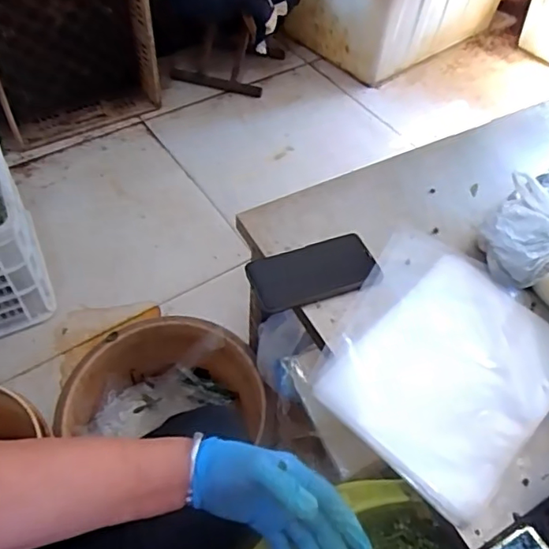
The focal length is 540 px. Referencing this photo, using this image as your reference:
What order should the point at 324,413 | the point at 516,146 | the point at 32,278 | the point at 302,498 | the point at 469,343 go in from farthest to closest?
1. the point at 32,278
2. the point at 516,146
3. the point at 324,413
4. the point at 469,343
5. the point at 302,498

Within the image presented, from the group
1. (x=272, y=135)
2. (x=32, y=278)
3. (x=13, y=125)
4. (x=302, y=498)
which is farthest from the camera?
(x=272, y=135)

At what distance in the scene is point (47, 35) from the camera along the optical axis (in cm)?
126.0

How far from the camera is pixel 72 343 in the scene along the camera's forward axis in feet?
3.49

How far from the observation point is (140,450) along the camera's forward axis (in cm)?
46.1

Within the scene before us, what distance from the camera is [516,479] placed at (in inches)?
20.54

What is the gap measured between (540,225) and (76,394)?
735 millimetres

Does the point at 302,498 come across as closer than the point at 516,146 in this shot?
Yes

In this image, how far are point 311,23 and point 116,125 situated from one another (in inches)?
28.03

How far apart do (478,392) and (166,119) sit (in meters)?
1.19

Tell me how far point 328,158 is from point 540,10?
40.14 inches

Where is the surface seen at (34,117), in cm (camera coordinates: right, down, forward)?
(-64.0, -41.7, 138.2)

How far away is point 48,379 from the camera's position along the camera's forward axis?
1020 millimetres

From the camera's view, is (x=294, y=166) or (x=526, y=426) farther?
(x=294, y=166)

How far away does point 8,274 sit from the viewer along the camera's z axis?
957 millimetres

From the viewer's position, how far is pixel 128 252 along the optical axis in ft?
3.97

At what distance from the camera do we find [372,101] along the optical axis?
163.4cm

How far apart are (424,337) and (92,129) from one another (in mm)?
1145

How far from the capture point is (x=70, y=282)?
1165 millimetres

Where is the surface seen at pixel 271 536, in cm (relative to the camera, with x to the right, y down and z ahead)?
(-0.3, 23.5, 50.5)

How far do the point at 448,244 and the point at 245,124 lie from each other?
3.074ft

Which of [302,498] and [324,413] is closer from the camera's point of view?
[302,498]

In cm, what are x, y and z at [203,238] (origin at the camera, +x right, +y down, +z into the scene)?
(-16.5, -8.4, 122.8)
